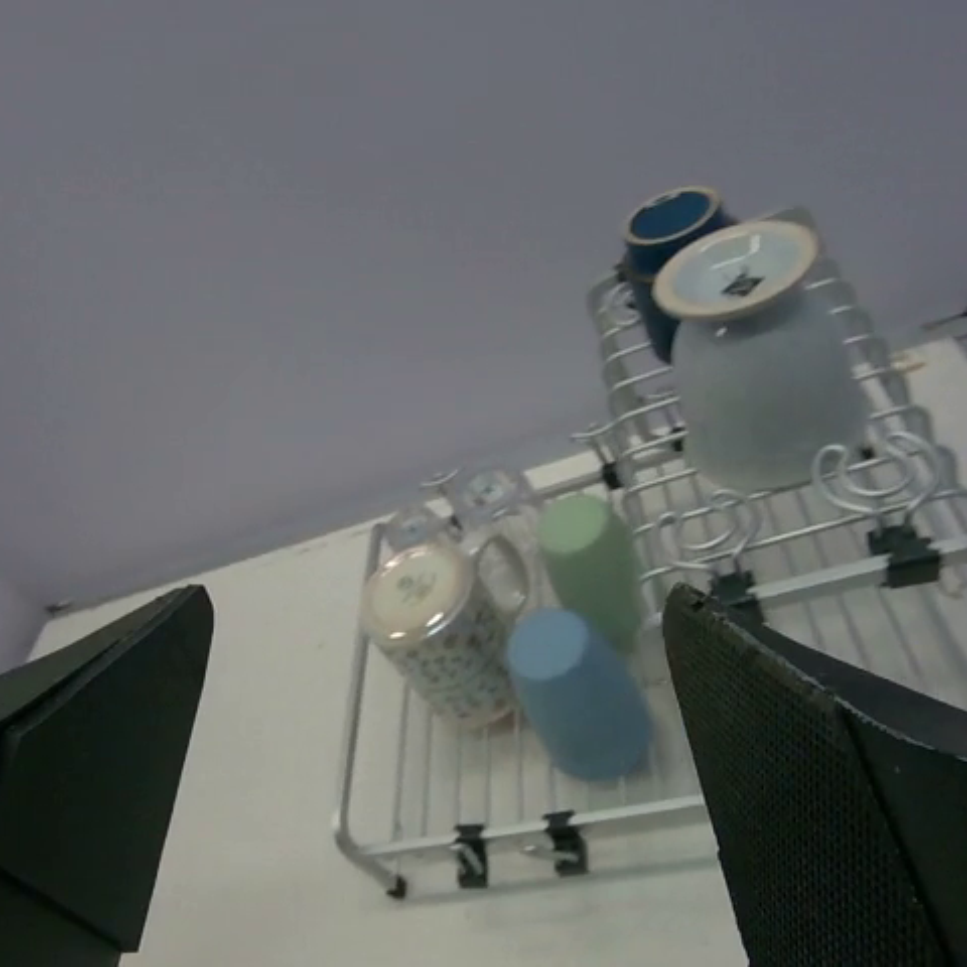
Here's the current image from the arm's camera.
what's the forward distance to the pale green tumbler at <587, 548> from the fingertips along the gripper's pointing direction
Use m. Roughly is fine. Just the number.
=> 0.22
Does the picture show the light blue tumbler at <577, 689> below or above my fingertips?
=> below
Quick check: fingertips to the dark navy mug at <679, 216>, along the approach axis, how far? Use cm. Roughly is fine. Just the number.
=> 29
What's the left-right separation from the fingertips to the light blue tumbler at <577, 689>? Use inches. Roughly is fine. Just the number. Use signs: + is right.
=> 3
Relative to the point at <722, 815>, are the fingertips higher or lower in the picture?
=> higher
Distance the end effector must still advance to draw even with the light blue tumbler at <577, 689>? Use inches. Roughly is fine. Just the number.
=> 5
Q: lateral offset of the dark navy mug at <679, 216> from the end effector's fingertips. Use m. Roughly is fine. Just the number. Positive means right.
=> 0.13
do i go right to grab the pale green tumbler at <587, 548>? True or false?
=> true
